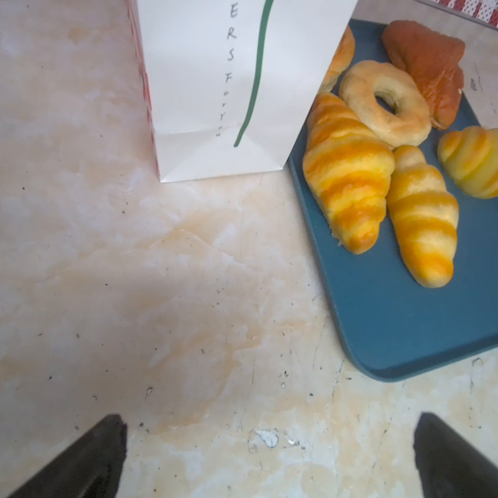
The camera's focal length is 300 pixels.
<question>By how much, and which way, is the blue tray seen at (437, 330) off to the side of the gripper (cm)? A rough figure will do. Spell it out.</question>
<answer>Fifteen centimetres right</answer>
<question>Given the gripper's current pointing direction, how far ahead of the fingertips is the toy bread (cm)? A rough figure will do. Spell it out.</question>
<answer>Eighteen centimetres</answer>
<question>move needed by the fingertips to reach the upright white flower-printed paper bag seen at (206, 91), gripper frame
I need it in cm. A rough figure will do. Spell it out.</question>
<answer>Three centimetres left, nine centimetres up and fourteen centimetres forward</answer>
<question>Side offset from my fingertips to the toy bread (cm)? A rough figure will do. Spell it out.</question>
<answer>Seven centimetres right</answer>
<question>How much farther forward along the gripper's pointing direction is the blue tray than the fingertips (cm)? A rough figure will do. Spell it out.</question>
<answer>Fifteen centimetres</answer>
